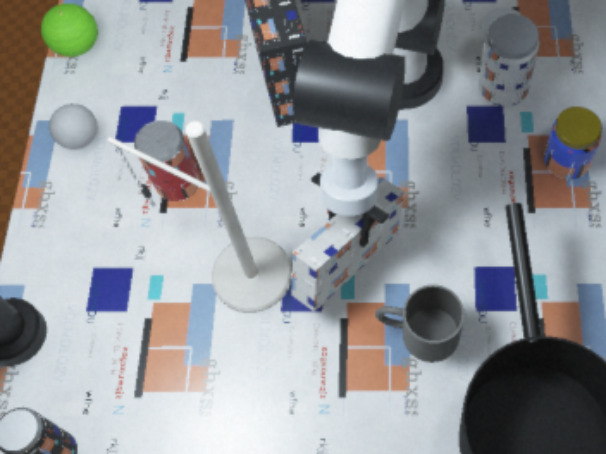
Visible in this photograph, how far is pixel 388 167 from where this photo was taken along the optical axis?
1291 mm

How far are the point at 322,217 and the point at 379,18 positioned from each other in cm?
40.1

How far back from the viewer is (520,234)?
1079 millimetres

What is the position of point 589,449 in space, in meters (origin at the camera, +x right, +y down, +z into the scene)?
(0.357, 0.278, 1.096)

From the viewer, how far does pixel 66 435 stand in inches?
44.52

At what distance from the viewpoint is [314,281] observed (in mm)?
1092

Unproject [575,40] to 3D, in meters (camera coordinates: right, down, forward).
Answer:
(0.429, -0.294, 1.354)

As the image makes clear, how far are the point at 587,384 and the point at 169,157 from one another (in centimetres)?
61.5

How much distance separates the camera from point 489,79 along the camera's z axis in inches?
49.96

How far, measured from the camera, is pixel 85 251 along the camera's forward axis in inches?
50.44

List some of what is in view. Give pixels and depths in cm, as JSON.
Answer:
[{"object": "jar", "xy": [508, 59], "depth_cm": 120.9}, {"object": "mug", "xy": [429, 322], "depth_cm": 118.4}, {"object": "ball", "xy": [73, 126], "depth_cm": 129.8}]

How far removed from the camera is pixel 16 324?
1.18 metres

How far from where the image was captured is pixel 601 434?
1.10 metres
